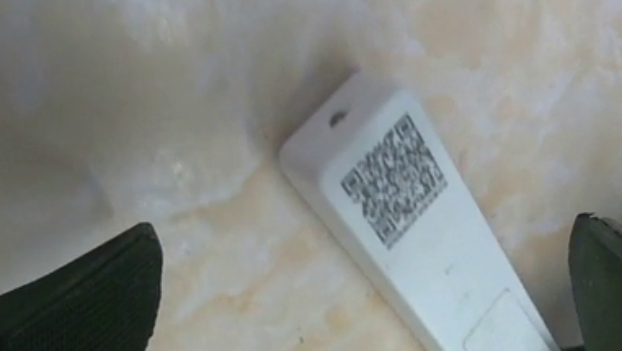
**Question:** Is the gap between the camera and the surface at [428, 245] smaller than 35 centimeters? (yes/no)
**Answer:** yes

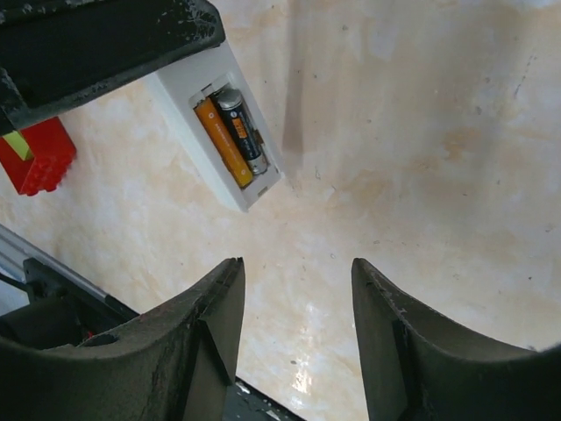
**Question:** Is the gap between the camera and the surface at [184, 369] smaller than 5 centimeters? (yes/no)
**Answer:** no

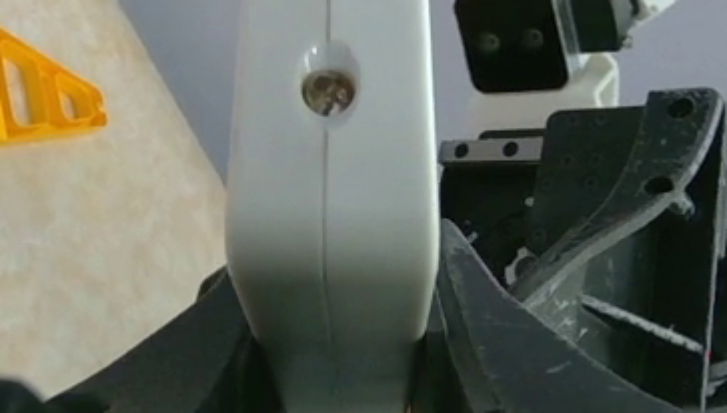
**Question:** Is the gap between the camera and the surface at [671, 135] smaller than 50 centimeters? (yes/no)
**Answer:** yes

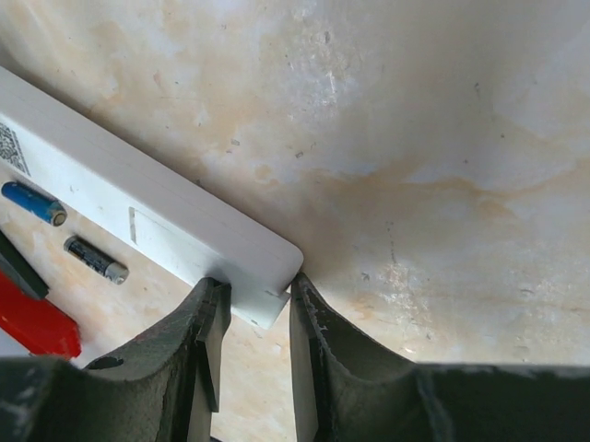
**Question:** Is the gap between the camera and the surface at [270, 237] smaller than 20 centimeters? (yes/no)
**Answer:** yes

